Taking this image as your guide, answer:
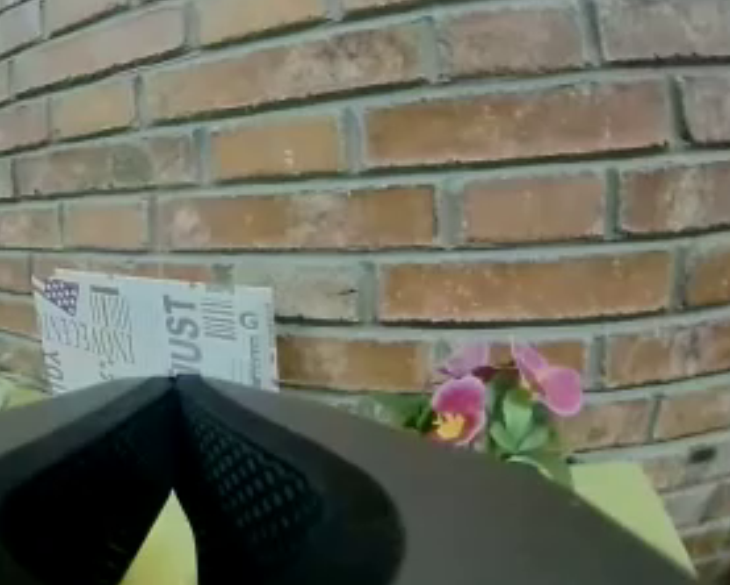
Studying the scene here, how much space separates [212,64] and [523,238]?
0.270m

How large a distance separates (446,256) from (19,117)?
0.440 meters

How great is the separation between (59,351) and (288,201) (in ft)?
0.906

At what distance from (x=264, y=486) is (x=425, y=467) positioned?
0.032m

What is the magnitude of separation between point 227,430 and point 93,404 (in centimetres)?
3.4

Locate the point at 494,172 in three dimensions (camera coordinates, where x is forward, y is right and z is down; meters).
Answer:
(0.292, 0.094, -0.079)

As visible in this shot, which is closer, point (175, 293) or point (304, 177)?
point (175, 293)

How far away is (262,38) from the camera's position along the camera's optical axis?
261 millimetres

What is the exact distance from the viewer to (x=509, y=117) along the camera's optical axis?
28.0cm

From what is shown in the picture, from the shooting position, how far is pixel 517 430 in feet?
0.804

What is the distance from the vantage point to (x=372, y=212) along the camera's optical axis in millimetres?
304

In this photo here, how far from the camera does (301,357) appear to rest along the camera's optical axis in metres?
0.347

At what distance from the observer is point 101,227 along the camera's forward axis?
32.0cm

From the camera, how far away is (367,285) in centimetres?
32.3

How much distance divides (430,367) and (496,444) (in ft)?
0.353

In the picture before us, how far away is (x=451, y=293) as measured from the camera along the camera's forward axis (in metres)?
0.322

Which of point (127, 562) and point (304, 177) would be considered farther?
point (304, 177)

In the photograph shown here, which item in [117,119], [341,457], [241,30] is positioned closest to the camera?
[341,457]

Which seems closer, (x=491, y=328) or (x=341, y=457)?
(x=341, y=457)

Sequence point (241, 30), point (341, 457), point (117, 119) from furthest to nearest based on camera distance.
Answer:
point (117, 119) → point (241, 30) → point (341, 457)

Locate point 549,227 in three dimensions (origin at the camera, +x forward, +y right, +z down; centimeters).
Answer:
(30.4, 13.4, -4.1)

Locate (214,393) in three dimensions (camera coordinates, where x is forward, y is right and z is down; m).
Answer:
(0.101, -0.037, 0.028)

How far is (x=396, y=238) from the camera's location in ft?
1.019
